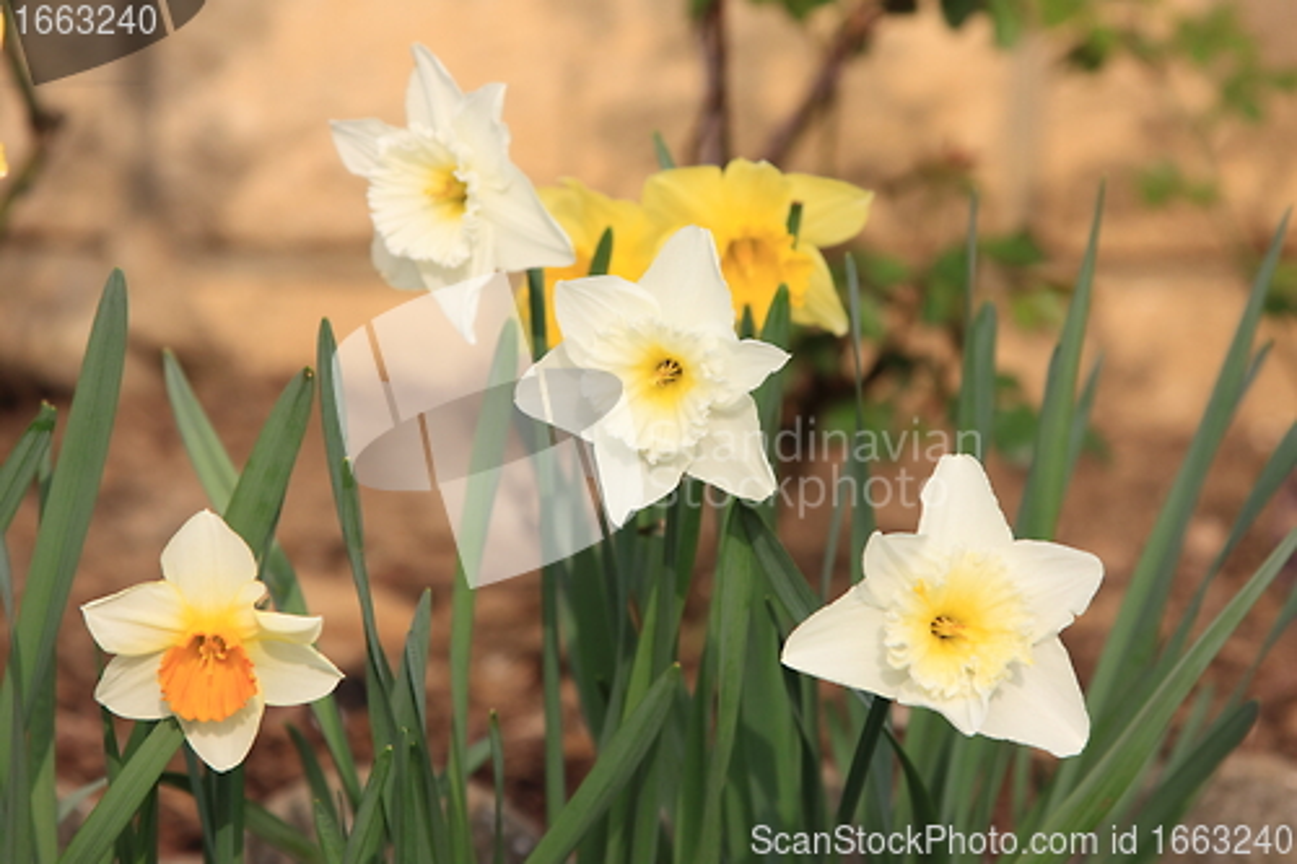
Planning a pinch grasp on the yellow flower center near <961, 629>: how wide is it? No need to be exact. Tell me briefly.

Just about 4 centimetres.

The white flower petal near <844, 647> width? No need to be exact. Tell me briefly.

3 centimetres, roughly.

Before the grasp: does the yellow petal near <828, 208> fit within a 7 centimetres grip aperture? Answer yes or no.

yes

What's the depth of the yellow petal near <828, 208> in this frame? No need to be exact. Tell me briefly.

The camera is 61 centimetres from the yellow petal near <828, 208>.

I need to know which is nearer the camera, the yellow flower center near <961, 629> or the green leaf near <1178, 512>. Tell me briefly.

Pretty sure it's the yellow flower center.

